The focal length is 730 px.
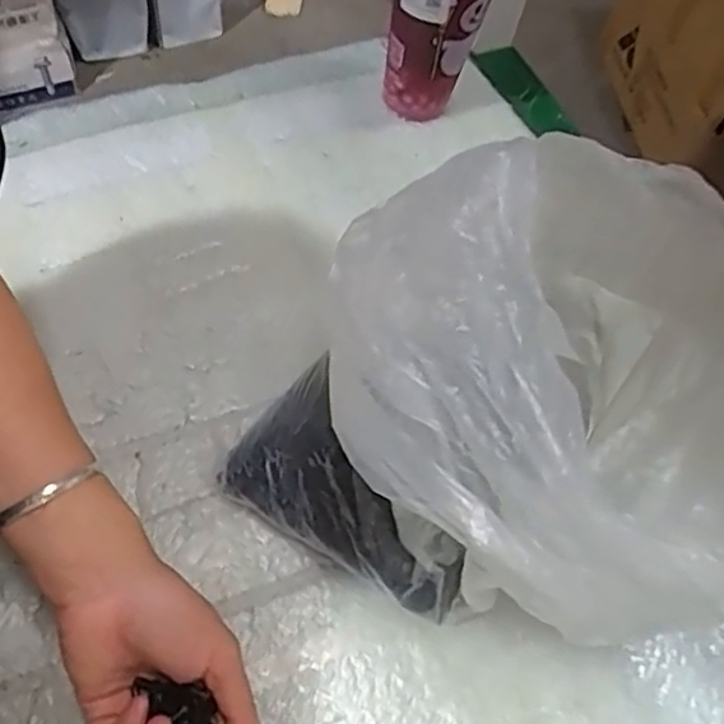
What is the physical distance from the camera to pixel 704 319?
0.332m

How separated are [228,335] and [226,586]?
0.166 meters

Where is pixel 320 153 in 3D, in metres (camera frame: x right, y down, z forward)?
(-0.034, -0.168, 0.581)

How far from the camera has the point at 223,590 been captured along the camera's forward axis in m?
0.418

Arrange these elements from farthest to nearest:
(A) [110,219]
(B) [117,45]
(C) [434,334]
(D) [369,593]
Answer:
(B) [117,45] > (A) [110,219] > (D) [369,593] > (C) [434,334]

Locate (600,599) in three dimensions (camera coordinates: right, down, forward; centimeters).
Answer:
(7.2, 7.3, 23.9)

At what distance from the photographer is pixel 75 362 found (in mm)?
471

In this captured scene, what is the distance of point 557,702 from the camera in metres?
0.416

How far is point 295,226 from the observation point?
1.789ft

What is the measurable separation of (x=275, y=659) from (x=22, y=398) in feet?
0.641

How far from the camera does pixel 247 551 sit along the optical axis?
0.428 metres

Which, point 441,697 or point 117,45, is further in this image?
point 117,45

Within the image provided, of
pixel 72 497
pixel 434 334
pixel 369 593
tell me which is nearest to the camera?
pixel 434 334

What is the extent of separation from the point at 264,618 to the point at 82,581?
0.117m

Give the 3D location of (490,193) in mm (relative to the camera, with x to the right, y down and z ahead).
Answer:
(48, -65, 282)

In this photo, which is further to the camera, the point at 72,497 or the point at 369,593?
the point at 369,593

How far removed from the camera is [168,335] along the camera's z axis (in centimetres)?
48.9

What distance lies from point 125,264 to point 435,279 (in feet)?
1.026

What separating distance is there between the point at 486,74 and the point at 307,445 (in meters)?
0.414

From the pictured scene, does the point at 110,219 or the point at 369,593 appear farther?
the point at 110,219

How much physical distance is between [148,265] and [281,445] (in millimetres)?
183

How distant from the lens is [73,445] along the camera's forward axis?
1.159 ft

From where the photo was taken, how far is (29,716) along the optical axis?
377mm
